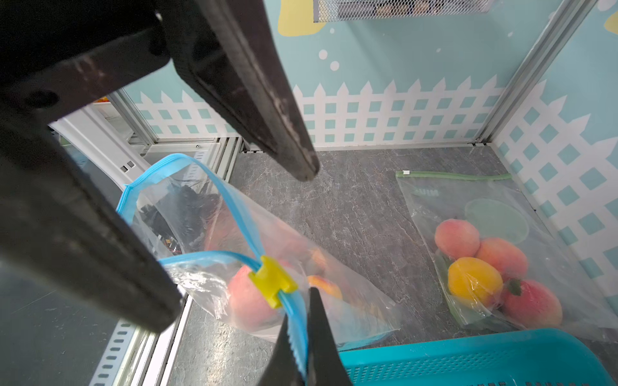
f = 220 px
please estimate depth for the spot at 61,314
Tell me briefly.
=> The camera is separated from the spot at 61,314 by 411 mm.
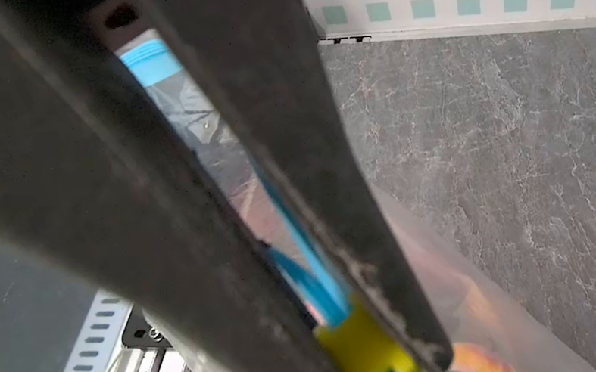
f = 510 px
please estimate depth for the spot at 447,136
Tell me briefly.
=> The camera is separated from the spot at 447,136 by 504 mm.
